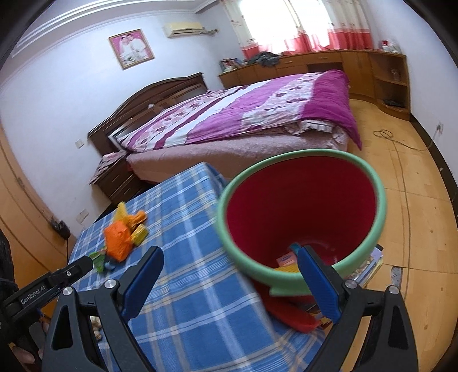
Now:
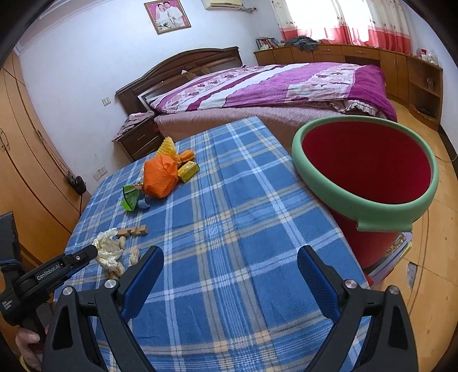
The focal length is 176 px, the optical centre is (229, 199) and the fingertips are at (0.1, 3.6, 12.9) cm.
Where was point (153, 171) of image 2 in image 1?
[111, 238]
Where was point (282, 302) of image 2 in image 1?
[201, 353]
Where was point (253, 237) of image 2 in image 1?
[181, 301]
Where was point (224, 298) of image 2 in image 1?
[164, 346]
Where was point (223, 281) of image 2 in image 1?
[162, 334]
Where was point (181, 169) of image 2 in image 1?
[134, 234]
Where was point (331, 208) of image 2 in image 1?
[247, 275]
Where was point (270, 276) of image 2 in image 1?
[193, 333]
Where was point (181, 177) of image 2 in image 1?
[134, 241]
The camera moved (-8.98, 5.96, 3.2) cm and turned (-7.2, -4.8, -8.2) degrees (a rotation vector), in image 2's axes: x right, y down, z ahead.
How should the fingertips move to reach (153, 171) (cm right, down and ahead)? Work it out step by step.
Match in image 1: (111, 238)
Lens distortion: too large to triangulate
Depth by eye ~ 29.2 cm
Right of the camera ~ -13.7 cm
Down from the camera ~ -5.0 cm
Offset = (right, down, depth) - fingertips = (-13.7, -5.0, 29.2) - (0.1, 3.6, 12.9) = (-13.8, -8.6, 16.3) cm
Would the fingertips close on that exact spot? no
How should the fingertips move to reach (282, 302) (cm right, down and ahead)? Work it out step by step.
Match in image 1: (201, 353)
Lens distortion: too large to triangulate
Depth by eye ~ 13.1 cm
Right of the camera ~ 4.7 cm
Down from the camera ~ 9.2 cm
Offset = (right, down, depth) - fingertips = (4.7, 9.2, 13.1) - (0.1, 3.6, 12.9) = (4.6, 5.6, 0.2) cm
Would the fingertips close on that exact spot? no
